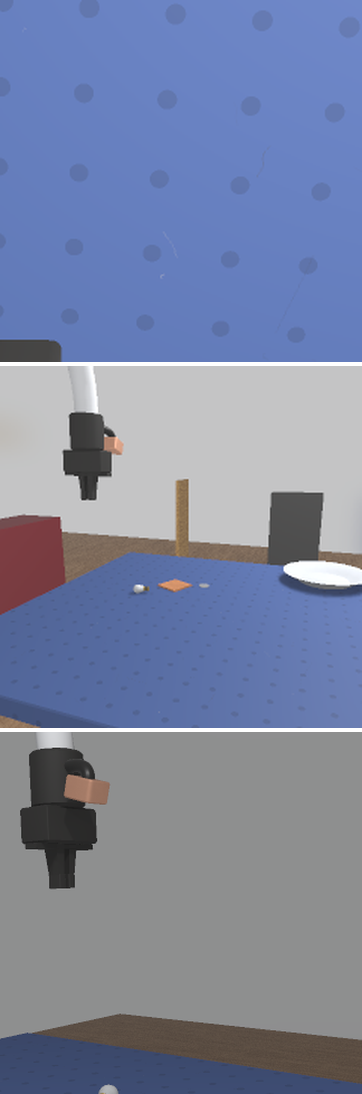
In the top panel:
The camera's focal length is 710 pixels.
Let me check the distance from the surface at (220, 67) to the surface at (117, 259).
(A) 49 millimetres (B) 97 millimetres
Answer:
B
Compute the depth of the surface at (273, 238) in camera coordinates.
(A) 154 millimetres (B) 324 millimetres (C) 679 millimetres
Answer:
B
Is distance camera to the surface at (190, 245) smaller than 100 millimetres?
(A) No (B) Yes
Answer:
A
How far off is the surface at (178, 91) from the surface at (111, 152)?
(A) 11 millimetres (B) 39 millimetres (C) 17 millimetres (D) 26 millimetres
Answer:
B
